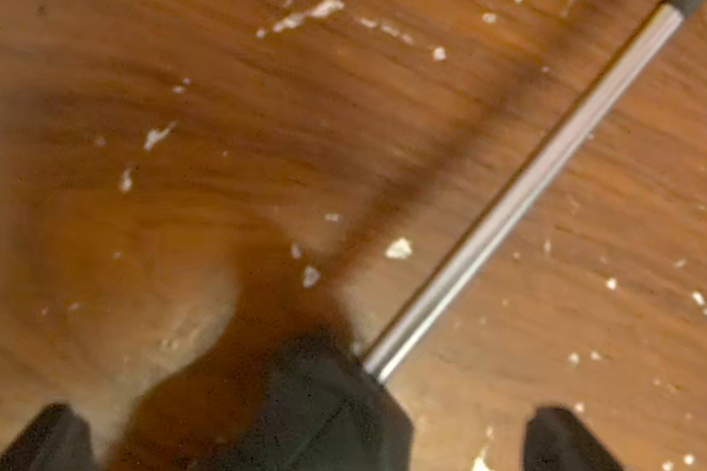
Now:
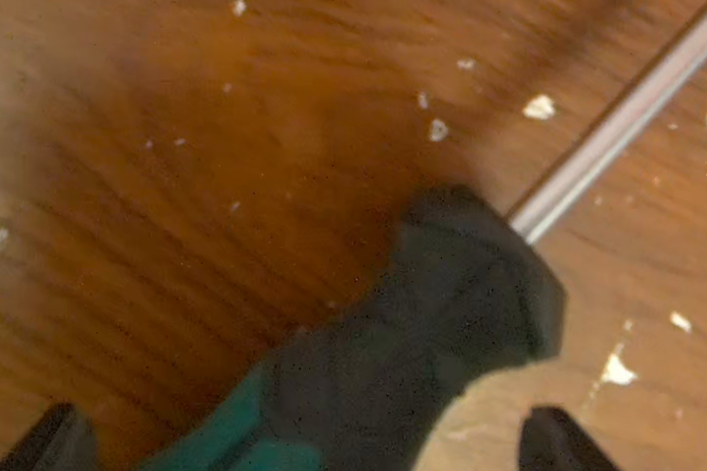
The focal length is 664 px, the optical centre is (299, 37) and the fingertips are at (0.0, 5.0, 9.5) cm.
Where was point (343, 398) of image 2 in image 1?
out of view
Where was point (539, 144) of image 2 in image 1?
[398, 281]
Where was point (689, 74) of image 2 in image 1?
[523, 212]
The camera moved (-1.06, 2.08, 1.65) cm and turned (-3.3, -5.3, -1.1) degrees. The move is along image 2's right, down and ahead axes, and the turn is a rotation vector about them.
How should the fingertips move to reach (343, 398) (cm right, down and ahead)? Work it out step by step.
In image 1: out of view, so can't triangulate
Depth ≈ 8.3 cm
Right of the camera ≈ 0.5 cm
Down from the camera ≈ 4.2 cm
Offset = (right, down, depth) - fingertips = (0.5, 4.2, 8.3) - (0.0, 5.0, 9.5) = (0.5, -0.8, -1.2) cm
If I closed now, would that point be between the fingertips? maybe
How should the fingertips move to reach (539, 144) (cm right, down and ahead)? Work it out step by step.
In image 1: (398, 281)
Lens distortion: small, but non-square pixels can throw off triangulation
Depth ≈ 11.6 cm
Right of the camera ≈ 4.2 cm
Down from the camera ≈ 1.7 cm
Offset = (right, down, depth) - fingertips = (4.2, 1.7, 11.6) - (0.0, 5.0, 9.5) = (4.2, -3.3, 2.1) cm
If I closed now, would that point be between the fingertips? no
